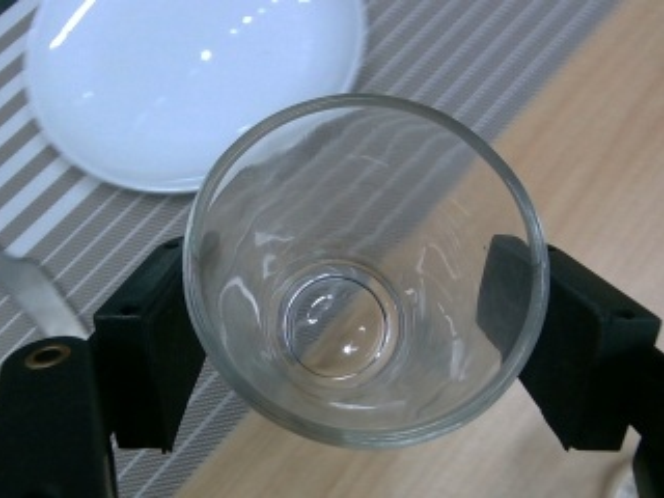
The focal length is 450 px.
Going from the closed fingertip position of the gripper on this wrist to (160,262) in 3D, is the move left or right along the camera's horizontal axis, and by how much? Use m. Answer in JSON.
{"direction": "left", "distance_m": 0.038}

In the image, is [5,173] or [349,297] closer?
[349,297]

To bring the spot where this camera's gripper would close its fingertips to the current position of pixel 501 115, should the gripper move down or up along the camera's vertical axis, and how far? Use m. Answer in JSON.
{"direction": "up", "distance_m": 0.083}

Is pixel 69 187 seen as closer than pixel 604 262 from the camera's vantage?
No

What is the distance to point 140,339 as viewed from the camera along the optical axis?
70 millimetres

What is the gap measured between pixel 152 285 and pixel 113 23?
0.27 m

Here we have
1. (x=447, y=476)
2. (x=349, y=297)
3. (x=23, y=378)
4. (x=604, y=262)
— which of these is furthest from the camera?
(x=604, y=262)

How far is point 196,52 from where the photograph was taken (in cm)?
27.1

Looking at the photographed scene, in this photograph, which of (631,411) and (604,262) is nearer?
(631,411)

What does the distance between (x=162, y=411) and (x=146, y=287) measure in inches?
0.84

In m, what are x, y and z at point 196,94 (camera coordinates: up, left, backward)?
(0.092, 0.081, -0.264)

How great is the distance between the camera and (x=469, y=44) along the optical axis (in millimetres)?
270

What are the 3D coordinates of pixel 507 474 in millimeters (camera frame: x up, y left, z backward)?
(-103, -80, -208)

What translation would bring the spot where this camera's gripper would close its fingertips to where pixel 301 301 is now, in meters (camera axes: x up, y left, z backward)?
(-0.014, 0.017, -0.067)

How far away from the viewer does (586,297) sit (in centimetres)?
7.6

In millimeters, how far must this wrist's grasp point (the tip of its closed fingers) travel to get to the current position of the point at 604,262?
178

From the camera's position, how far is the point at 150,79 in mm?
267

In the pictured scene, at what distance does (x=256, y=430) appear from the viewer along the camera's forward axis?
0.709ft

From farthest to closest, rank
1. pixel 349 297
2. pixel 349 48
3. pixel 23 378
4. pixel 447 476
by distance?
pixel 349 48 > pixel 447 476 > pixel 349 297 > pixel 23 378

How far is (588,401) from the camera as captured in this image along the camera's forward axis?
0.248ft

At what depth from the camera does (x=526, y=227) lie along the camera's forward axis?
0.261 ft

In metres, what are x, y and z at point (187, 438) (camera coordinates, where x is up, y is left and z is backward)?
(-0.093, 0.071, -0.216)

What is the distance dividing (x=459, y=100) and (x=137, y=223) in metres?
0.20

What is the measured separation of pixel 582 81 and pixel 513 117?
0.05 meters

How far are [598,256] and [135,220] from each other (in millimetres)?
246

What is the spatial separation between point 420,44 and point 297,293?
0.591 feet

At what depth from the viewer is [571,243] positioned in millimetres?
236
